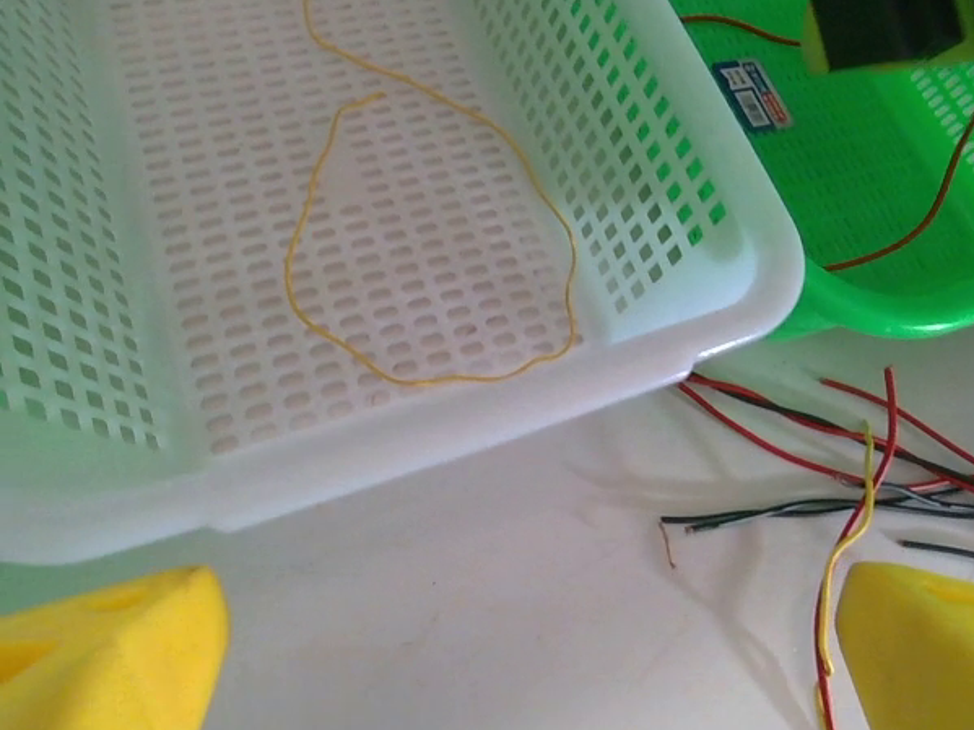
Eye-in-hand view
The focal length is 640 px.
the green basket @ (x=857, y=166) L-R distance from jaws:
0.199 m right
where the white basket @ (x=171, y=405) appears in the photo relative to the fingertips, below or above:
above
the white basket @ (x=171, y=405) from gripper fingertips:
0.216 m
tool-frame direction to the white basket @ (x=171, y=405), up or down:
down
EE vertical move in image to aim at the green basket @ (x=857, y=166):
up
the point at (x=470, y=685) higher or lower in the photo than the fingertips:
lower
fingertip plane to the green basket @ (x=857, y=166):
0.328 m
